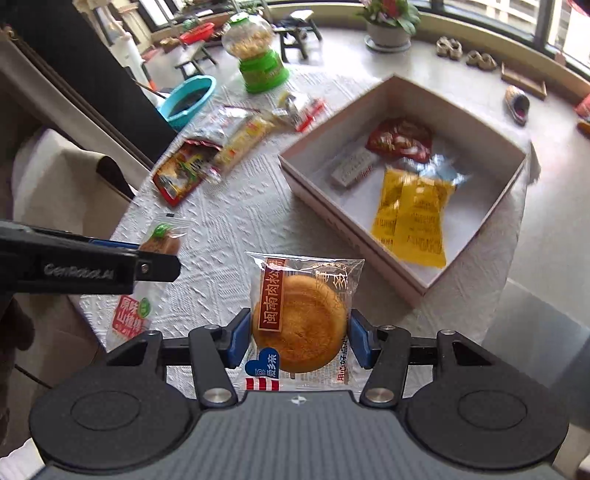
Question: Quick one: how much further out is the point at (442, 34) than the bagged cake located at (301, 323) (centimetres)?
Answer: 97.3

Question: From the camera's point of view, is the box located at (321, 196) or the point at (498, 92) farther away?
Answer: point at (498, 92)

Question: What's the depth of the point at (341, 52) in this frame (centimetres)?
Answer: 132.5

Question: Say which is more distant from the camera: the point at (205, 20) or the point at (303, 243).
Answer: point at (205, 20)

